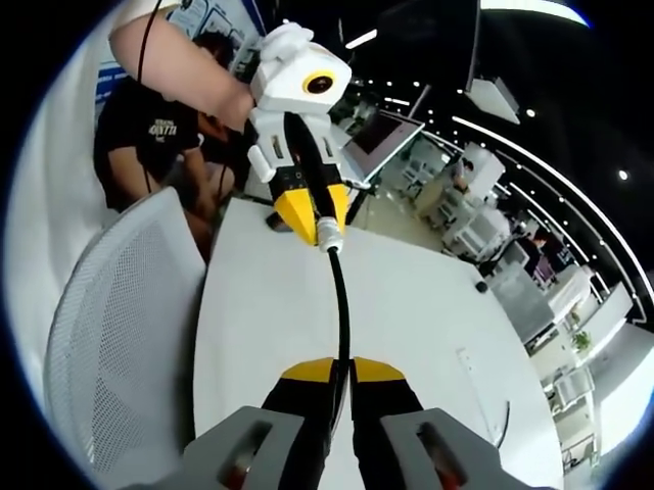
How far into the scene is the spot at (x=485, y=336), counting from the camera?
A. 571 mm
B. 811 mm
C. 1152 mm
A
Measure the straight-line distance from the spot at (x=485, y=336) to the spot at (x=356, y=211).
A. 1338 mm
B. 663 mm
B
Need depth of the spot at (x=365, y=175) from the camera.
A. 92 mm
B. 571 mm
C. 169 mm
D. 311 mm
B
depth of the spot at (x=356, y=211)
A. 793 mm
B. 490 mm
A
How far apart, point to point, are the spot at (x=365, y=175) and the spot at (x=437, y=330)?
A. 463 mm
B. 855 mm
A
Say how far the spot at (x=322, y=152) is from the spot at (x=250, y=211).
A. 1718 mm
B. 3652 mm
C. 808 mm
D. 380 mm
D
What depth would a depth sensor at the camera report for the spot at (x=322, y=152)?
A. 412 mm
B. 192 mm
B
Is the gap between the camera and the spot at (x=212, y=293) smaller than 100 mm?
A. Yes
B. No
B
